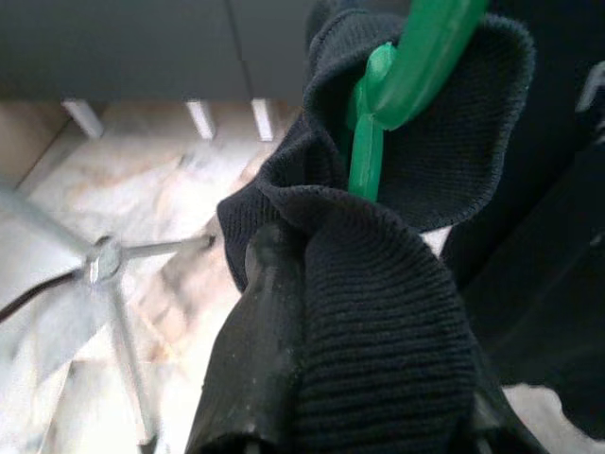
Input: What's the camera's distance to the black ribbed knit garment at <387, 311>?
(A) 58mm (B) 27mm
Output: A
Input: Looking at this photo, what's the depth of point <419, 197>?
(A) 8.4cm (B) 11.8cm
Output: A
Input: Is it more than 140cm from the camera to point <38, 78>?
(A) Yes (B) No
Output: B
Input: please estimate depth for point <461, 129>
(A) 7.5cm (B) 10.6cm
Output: A
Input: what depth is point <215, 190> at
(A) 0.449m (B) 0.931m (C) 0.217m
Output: B
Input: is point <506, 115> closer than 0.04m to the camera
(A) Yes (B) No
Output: B
